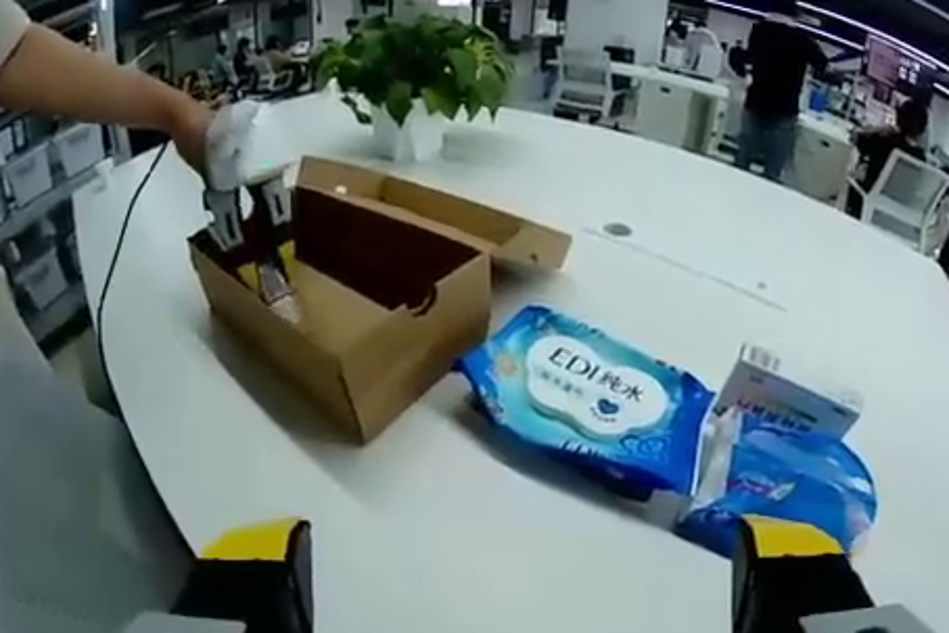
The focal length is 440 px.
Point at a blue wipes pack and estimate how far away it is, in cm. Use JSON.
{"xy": [571, 391], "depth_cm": 30.8}
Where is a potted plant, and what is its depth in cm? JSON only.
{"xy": [404, 78], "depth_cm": 64.1}
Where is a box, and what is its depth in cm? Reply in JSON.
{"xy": [389, 268], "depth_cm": 41.6}
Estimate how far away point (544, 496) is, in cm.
28.1
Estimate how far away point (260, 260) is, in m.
0.404
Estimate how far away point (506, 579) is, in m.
0.233
